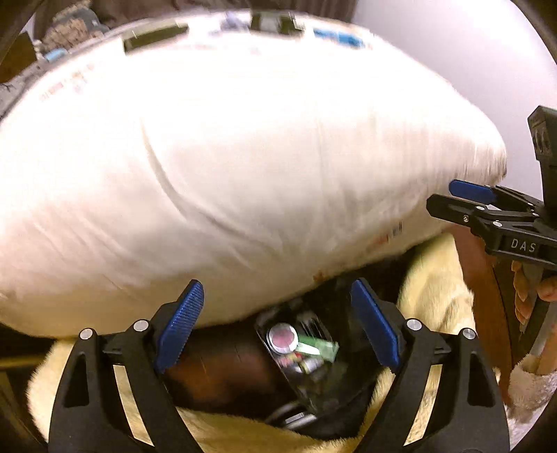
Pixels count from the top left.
camera to the spot at column 155, row 101 distance pls
[cm] No need to be exact. -> 10 cm
camera to the spot at column 321, row 231 distance pls
[cm] No need to be exact. -> 14 cm
camera to the spot at column 203, row 198 distance pls
[cm] No need to be exact. -> 10 cm
camera to the spot at column 340, row 354 distance pls
[cm] No need to be exact. -> 42 cm
camera to the spot at column 208, row 96 distance pls
[cm] No need to be exact. -> 11 cm
camera to the spot at column 398, row 91 distance pls
[cm] No need to be exact. -> 17 cm
